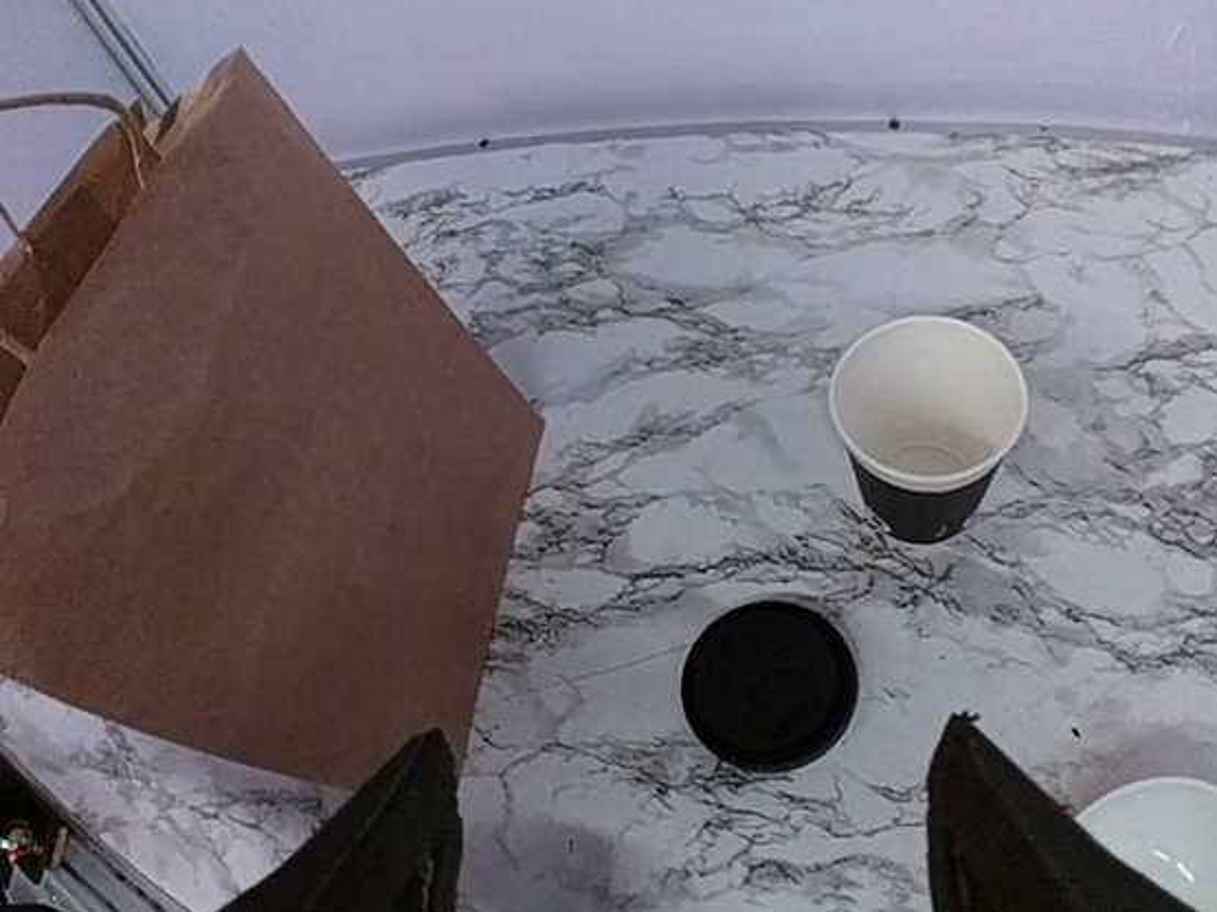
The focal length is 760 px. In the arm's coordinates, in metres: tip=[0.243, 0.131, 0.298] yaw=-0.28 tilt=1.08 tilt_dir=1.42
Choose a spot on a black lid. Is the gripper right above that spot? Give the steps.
Black lid: at (769, 671)
Where the gripper would land: (824, 829)
Gap right in the picture ≈ -0.021 m
Gap up in the picture ≈ 0.079 m
Picture right, in the arm's axes = (cos(yaw), sin(yaw)) = (cos(-0.28), sin(-0.28)) = (0.961, -0.276)
Picture up, in the arm's axes = (-sin(yaw), cos(yaw)) = (0.276, 0.961)
Move = gap right × picture right + gap up × picture up = -0.021 × (0.961, -0.276) + 0.079 × (0.276, 0.961) = (0.002, 0.082) m
Goal = tip + move = (0.243, 0.131) + (0.002, 0.082) = (0.245, 0.213) m
Distance to move = √(0.002² + 0.082²) = 0.082 m
Lined up (within 0.02 m)? 0.082 ≥ 0.02, so no
